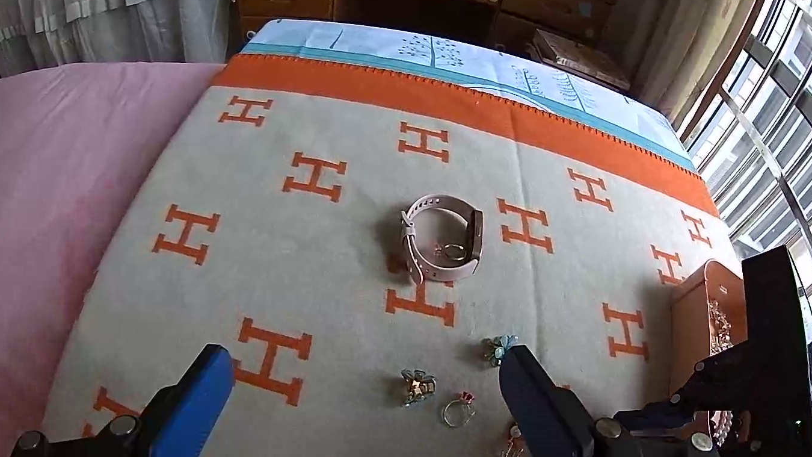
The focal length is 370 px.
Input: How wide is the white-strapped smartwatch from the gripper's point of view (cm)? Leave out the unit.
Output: 5.4
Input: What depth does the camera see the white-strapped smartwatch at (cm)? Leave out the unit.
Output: 25.3
